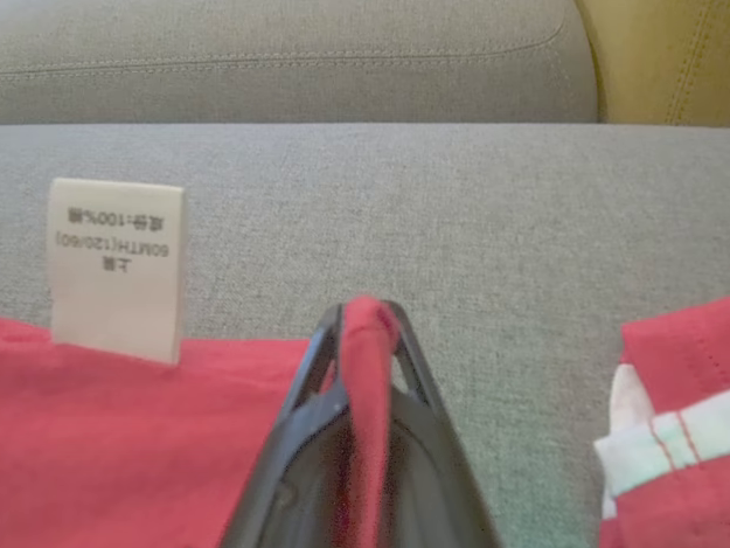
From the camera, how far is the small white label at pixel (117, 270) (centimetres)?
Approx. 10.3 cm.
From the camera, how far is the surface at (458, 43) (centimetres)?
Approx. 41.6 cm.
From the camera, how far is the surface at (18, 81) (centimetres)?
Approx. 44.5 cm.
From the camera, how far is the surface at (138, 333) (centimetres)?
Approx. 10.7 cm.
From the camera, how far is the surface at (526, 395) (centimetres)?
Approx. 14.4 cm.
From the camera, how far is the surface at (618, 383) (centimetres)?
Approx. 14.3 cm.
